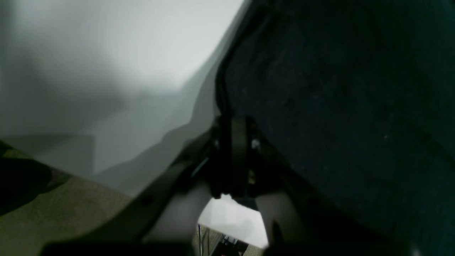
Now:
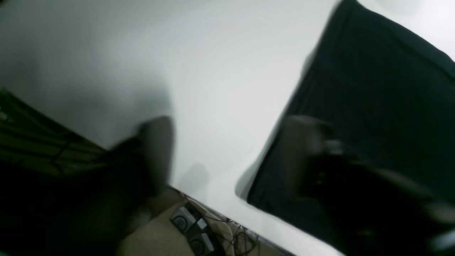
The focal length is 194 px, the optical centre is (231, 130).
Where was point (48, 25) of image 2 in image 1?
out of view
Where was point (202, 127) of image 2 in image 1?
[81, 28]
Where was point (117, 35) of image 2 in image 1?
out of view
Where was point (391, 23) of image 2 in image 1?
out of view
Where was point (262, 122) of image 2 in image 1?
[206, 27]
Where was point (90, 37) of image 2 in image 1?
out of view
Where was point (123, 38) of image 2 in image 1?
out of view
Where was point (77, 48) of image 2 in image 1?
out of view
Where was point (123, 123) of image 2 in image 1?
out of view
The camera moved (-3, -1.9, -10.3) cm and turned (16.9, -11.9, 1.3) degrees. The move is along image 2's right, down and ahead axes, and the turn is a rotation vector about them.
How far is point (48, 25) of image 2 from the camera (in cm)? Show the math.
Same point in image 1: out of view, so can't triangulate
Estimated depth ≈ 28.1 cm
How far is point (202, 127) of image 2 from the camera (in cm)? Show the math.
Same point in image 1: (81, 28)
Lens distortion: small
With the camera's turn undone = (81, 28) rotated by (-16.9, 11.9, -1.3) degrees = (146, 103)
Shift in x = 146 - 202 = -56 px
Pixels from centre = 146 - 231 = -85 px
Depth = (focal length * move right - pixels from centre * move ahead) / shift = (194 * (-3) - (-85) * (-10.3)) / (-56) = (-582 - 875.5) / (-56) = -1457.5 / (-56) = 26.0 cm
